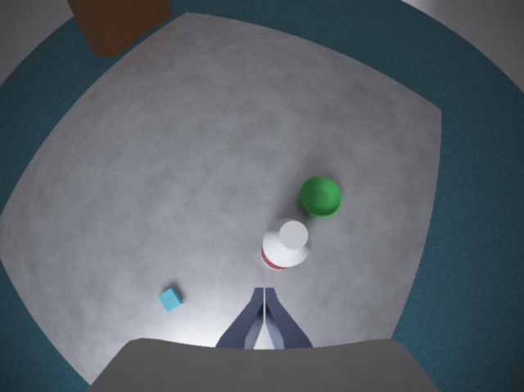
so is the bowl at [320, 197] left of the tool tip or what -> No
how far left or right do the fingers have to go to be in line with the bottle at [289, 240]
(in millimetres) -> Right: 25 millimetres
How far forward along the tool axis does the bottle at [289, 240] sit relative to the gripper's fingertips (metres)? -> Approximately 0.100 metres
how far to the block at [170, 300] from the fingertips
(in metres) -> Approximately 0.260 metres
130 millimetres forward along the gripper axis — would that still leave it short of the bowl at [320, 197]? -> Yes
